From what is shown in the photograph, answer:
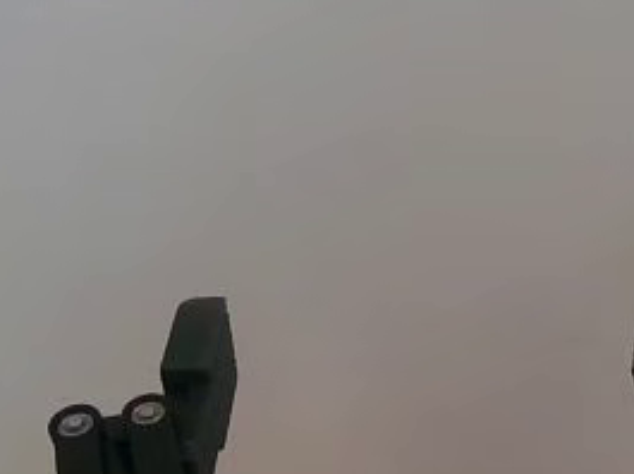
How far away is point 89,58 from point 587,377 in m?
0.34

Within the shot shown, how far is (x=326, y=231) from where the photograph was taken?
50.9 centimetres

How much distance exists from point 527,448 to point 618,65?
23.5 cm

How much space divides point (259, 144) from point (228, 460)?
0.17 m

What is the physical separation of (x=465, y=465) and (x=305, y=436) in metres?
0.10

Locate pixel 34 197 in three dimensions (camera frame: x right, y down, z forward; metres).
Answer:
(-0.133, -0.019, 0.461)

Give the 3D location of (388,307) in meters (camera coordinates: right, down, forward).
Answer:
(0.041, 0.040, 0.526)

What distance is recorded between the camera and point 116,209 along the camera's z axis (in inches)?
18.59

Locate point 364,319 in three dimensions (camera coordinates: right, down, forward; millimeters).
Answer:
(27, 46, 521)

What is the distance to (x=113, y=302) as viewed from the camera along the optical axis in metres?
0.48

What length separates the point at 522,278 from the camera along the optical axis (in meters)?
0.55

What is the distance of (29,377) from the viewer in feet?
1.53

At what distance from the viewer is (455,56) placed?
1.663 ft

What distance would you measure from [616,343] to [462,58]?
0.21m

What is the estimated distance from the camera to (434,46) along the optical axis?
1.649 feet

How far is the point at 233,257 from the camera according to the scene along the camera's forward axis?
49.4 cm

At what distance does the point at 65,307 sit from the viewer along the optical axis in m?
0.47
